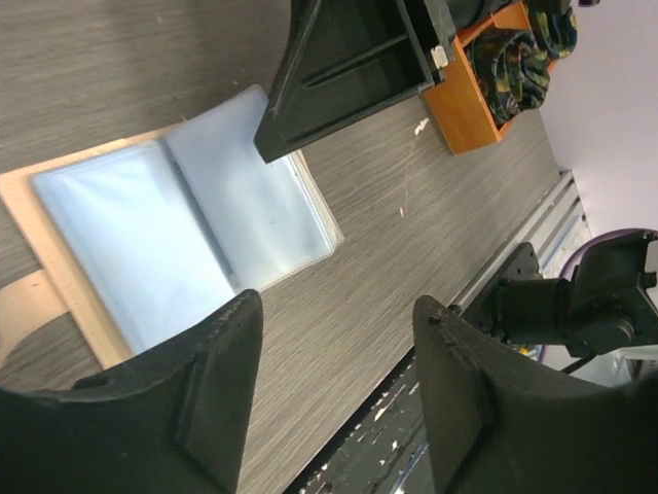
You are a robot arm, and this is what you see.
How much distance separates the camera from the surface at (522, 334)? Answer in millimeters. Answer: 402
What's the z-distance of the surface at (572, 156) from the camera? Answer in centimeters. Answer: 61.4
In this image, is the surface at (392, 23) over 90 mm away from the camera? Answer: yes
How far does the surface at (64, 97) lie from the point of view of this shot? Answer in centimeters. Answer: 20.9
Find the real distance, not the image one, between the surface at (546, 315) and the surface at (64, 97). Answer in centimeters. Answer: 38.2
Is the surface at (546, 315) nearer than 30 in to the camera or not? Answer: yes
